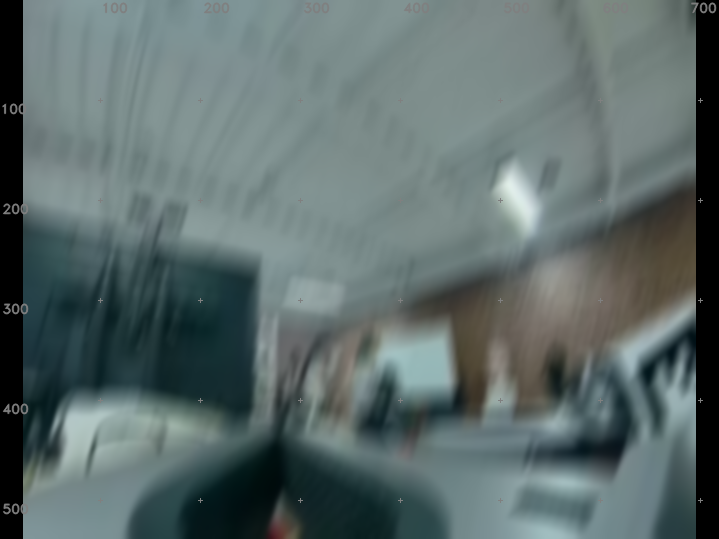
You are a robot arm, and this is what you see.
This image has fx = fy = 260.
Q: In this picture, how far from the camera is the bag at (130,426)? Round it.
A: 1 foot.
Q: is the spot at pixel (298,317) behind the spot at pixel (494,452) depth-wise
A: Yes.
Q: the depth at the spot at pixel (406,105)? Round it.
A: 7 feet.
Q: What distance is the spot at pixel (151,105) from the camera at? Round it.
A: 5 feet.
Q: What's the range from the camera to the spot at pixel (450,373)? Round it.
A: 11 feet.
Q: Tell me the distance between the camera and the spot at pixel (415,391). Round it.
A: 12 feet.
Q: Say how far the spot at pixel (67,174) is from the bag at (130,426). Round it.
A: 9 feet.
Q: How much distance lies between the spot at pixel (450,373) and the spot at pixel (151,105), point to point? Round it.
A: 14 feet.
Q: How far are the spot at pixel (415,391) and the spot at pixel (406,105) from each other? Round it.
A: 11 feet.
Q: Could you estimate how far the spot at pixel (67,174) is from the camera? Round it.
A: 5 feet.
